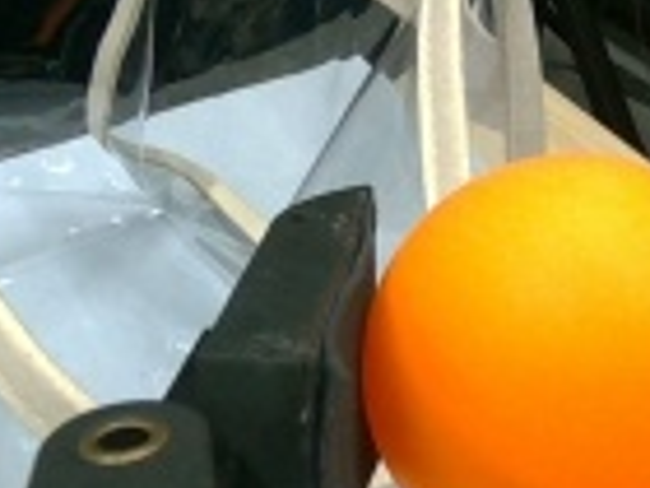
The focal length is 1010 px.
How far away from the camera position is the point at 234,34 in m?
0.401

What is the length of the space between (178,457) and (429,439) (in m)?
0.025

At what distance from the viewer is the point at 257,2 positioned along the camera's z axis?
38.5cm

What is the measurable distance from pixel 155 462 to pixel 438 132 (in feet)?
0.437

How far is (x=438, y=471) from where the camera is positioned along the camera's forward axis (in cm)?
8.5

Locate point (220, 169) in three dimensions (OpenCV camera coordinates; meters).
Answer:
(-0.045, -0.034, 0.469)

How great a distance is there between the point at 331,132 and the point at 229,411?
0.424 m

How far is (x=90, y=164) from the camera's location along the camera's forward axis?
1.520 ft

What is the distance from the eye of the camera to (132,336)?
0.395m

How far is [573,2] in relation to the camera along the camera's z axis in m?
1.460

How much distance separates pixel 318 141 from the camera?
48.6 centimetres

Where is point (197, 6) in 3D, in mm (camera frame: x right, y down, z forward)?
(-46, -88, 384)

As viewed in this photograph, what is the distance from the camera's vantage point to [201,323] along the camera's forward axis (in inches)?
15.76

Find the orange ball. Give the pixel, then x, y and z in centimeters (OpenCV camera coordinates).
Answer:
(573, 369), at (2.0, 1.0, 7.7)
